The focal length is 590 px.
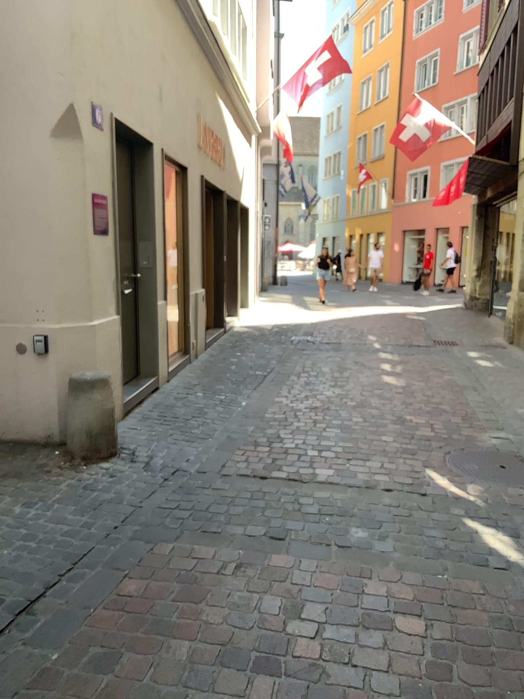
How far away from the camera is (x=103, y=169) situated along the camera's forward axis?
14.1 feet

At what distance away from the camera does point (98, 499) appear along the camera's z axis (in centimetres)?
323

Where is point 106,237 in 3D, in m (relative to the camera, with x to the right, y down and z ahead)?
(-1.18, -0.83, 4.43)

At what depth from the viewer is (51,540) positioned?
2766 mm

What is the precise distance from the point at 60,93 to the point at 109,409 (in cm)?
207

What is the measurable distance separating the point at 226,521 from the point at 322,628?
96cm

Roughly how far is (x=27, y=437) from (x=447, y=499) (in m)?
2.80

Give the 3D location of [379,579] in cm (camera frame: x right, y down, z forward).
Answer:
(49, 97, 247)

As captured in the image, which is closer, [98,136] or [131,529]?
[131,529]

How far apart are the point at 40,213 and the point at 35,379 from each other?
111cm

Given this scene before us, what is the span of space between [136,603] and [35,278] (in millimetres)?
2436

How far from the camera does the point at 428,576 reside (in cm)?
250

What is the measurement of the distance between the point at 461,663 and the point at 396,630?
9.6 inches

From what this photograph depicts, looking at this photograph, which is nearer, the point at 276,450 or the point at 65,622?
the point at 65,622

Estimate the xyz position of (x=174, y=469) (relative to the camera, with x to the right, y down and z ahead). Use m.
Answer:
(-0.56, 0.77, 3.70)

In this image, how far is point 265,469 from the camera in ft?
12.2

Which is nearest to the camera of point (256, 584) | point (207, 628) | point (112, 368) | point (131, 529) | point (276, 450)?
point (207, 628)

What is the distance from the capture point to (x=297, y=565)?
257 centimetres

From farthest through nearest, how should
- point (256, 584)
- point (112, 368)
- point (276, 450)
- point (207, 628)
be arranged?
point (112, 368) → point (276, 450) → point (256, 584) → point (207, 628)

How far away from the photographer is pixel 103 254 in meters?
4.42

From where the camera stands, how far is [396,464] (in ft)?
12.6

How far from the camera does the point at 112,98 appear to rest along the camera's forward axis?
179 inches
